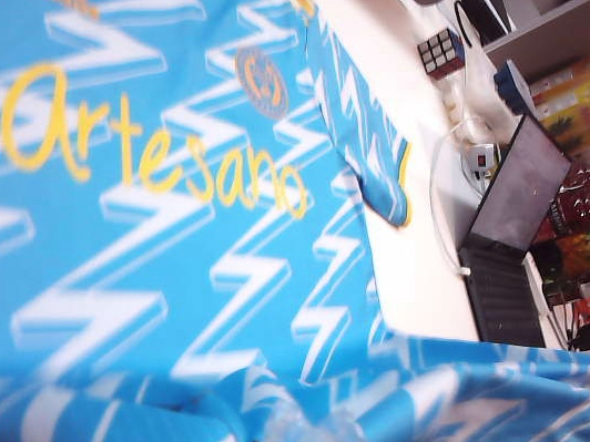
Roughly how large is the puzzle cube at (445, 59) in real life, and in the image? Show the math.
Actual span ≈ 7.0 cm
Edge pixels: (434, 36), (452, 73)
Span in pixels = √((452 - 434)² + (73 - 36)²) = 41 px
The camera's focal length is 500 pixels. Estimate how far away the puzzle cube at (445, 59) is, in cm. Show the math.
Depth = focal length · actual span / span in pixels = 500 · 7.0 / 41 = 85.4 cm
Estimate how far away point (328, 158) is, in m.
0.53
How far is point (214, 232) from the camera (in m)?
0.38
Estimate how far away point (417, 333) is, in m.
0.60
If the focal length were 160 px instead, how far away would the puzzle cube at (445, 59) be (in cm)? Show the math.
Depth = focal length · actual span / span in pixels = 160 · 7.0 / 41 = 27.3 cm
